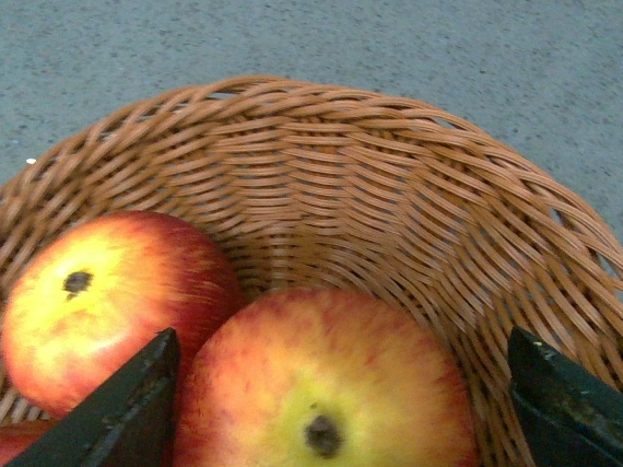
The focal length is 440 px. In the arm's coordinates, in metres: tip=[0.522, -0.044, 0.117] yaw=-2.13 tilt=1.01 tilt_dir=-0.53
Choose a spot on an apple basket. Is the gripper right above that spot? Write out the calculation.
Apple basket: pixel (322, 185)
Where the gripper would land: (335, 335)
Offset right in the picture: about -0.001 m
Offset up in the picture: about 0.079 m
Picture right, in the arm's axes = (cos(yaw), sin(yaw)) = (cos(-2.13), sin(-2.13)) = (-0.531, -0.848)
Picture up, in the arm's axes = (-sin(yaw), cos(yaw)) = (0.848, -0.531)
Move = offset right * picture right + offset up * picture up = -0.001 * (-0.531, -0.848) + 0.079 * (0.848, -0.531) = (0.068, -0.041) m
New position = tip + move = (0.522, -0.044) + (0.068, -0.041) = (0.590, -0.085) m
Distance to move = sqrt(0.068^2 + (-0.041)^2) = 0.079 m
Lined up (within 0.02 m)? 0.079 >= 0.02, so no
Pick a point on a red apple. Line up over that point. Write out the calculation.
Red apple: pixel (320, 395)
Where the gripper would land: (335, 335)
Offset right in the picture: about -0.004 m
Offset up in the picture: about -0.016 m
Picture right, in the arm's axes = (cos(yaw), sin(yaw)) = (cos(-2.13), sin(-2.13)) = (-0.531, -0.848)
Picture up, in the arm's axes = (-sin(yaw), cos(yaw)) = (0.848, -0.531)
Move = offset right * picture right + offset up * picture up = -0.004 * (-0.531, -0.848) + (-0.016) * (0.848, -0.531) = (-0.011, 0.012) m
New position = tip + move = (0.522, -0.044) + (-0.011, 0.012) = (0.511, -0.032) m
Distance to move = sqrt((-0.011)^2 + 0.012^2) = 0.016 m
Lined up before the move (within 0.02 m)? 0.016 < 0.02, so yes
